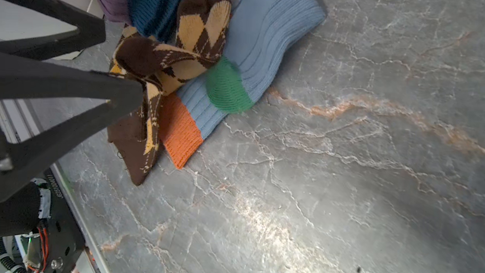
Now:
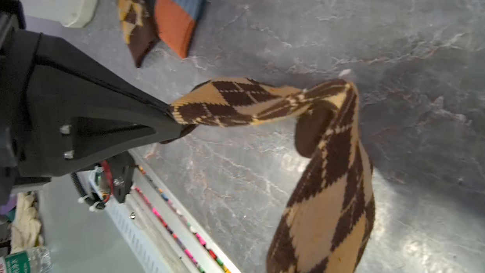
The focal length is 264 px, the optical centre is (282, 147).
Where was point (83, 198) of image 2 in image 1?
out of view
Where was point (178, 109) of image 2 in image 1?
moved
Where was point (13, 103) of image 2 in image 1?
moved
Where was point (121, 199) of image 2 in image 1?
out of view
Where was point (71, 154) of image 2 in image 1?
moved
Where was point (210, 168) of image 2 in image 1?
out of view
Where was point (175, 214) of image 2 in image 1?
out of view
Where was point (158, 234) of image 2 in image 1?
out of view
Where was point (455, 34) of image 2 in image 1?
out of view
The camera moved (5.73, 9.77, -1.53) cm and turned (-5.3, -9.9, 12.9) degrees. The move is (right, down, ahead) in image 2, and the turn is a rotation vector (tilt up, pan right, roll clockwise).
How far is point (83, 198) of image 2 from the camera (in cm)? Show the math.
Match in image 1: out of view, so can't triangulate
Depth by eye ≈ 44.7 cm
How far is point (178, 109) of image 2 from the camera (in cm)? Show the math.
Match in image 1: it moved, so can't triangulate
Depth by eye ≈ 16.5 cm
